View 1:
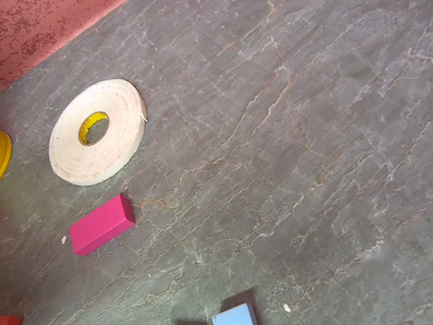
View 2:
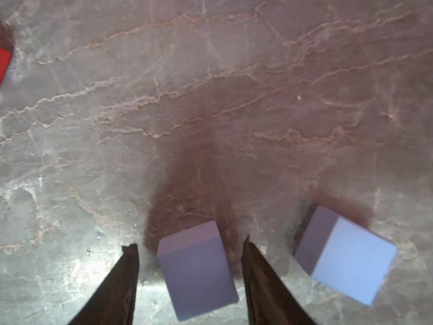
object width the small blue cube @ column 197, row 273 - 0.028 m
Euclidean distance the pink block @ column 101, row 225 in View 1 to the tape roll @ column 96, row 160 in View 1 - 0.074 m
